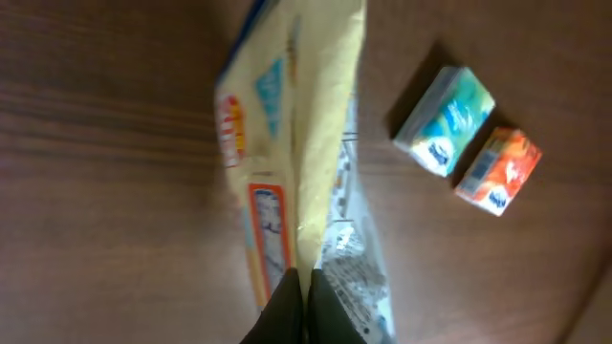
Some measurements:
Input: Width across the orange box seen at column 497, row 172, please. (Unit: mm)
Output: 53 millimetres
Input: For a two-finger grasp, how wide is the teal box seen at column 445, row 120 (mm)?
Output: 52 millimetres
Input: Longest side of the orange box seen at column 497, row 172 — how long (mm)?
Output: 81 millimetres
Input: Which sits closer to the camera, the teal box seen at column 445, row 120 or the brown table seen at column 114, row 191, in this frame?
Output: the brown table
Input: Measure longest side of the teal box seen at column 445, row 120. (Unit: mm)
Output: 79 millimetres
